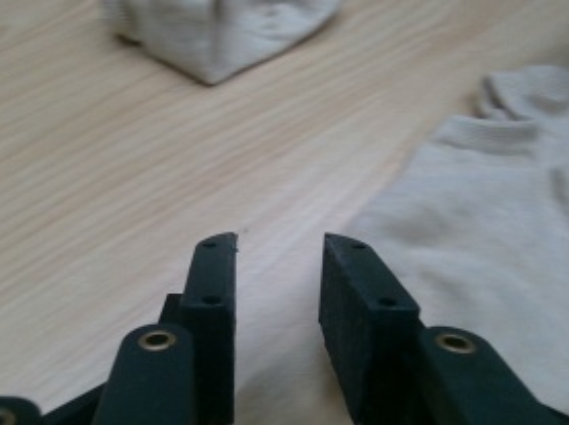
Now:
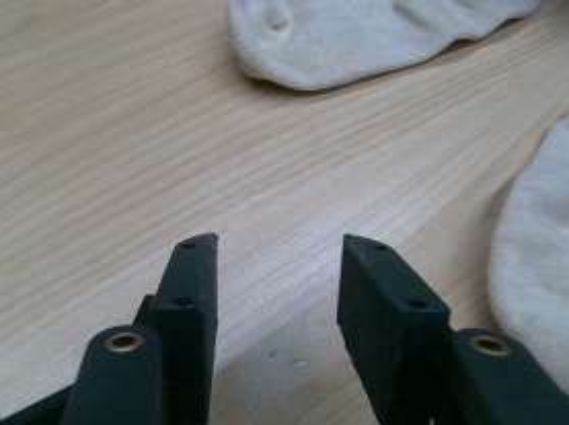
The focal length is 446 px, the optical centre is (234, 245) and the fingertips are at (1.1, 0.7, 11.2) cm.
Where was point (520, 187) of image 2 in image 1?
[362, 213]
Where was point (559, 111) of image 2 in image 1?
[428, 129]
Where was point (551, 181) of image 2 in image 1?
[393, 205]
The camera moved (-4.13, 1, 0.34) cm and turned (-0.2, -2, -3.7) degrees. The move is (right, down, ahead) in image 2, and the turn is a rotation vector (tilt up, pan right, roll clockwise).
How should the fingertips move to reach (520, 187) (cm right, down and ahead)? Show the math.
Match in image 1: (362, 213)
Lens distortion: small
With the camera's turn undone = (362, 213) rotated by (0.2, 2, 3.7) degrees = (381, 220)
Shift in x = 381 - 520 = -139 px
Pixels from centre = 381 - 234 = 147 px
Depth = (focal length · move right - pixels from centre · move ahead) / shift = (446 · (-4.13) - 147 · 0.34) / (-139) = (-1841.98 - 49.98) / (-139) = -1891.96 / (-139) = 13.6 cm
Right of the camera = (x - centre x) · depth / focal length = (520 - 234) · 13.6 / 446 = 8.7 cm
Down from the camera = (y - centre y) · depth / focal length = (187 - 245) · 13.6 / 446 = -1.8 cm
Offset = (right, down, depth) - fingertips = (8.7, -1.8, 13.6) - (1.1, 0.7, 11.2) = (7.6, -2.5, 2.4) cm
If I closed now, would that point be between the fingertips? no
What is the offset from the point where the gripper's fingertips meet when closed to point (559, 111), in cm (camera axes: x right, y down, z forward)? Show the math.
Match in image 1: (428, 129)
Lens distortion: small
With the camera's turn undone = (428, 129) rotated by (0.2, 2, 3.7) degrees = (454, 139)
Shift in x = 454 - 559 = -105 px
Pixels from centre = 454 - 234 = 220 px
Depth = (focal length · move right - pixels from centre · move ahead) / shift = (446 · (-4.13) - 220 · 0.34) / (-105) = (-1841.98 - 74.8) / (-105) = -1916.78 / (-105) = 18.3 cm
Right of the camera = (x - centre x) · depth / focal length = (559 - 234) · 18.3 / 446 = 13.3 cm
Down from the camera = (y - centre y) · depth / focal length = (111 - 245) · 18.3 / 446 = -5.5 cm
Offset = (right, down, depth) - fingertips = (13.3, -5.5, 18.3) - (1.1, 0.7, 11.2) = (12.2, -6.2, 7.1) cm
If I closed now, would that point be between the fingertips? no
